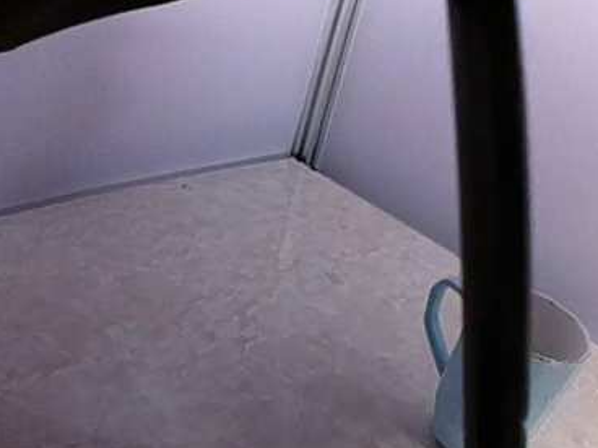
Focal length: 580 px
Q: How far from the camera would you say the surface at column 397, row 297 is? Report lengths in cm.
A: 53.9 cm
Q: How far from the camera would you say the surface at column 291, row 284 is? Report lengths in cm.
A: 51.7 cm
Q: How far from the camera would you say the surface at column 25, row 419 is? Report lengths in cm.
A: 31.6 cm
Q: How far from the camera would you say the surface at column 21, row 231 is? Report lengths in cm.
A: 49.4 cm
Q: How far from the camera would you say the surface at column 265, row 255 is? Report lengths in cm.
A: 55.1 cm
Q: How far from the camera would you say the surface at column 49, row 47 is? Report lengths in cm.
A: 50.5 cm
